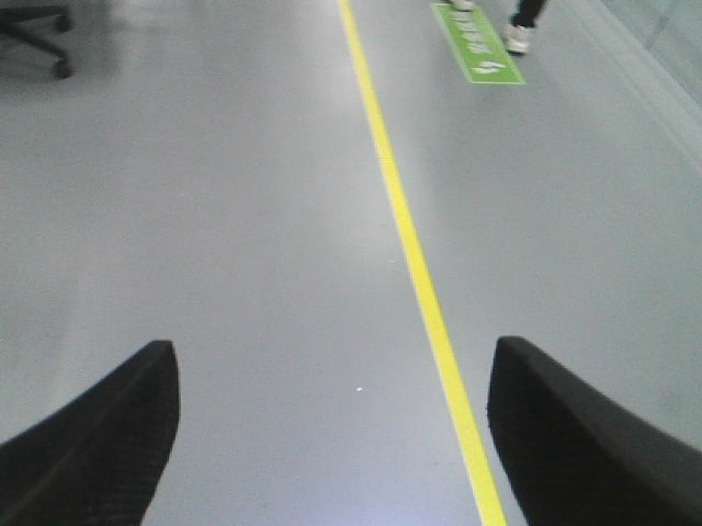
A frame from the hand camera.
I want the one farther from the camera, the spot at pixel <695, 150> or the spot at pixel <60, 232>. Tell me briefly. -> Probably the spot at pixel <695, 150>.
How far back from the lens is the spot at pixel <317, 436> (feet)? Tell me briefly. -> 4.0 ft or so.
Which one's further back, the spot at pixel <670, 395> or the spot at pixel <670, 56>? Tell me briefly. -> It's the spot at pixel <670, 56>.
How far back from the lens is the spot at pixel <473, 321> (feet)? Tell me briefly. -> Its depth is about 4.9 ft.
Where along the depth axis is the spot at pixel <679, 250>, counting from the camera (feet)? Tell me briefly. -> Looks like 5.9 ft.
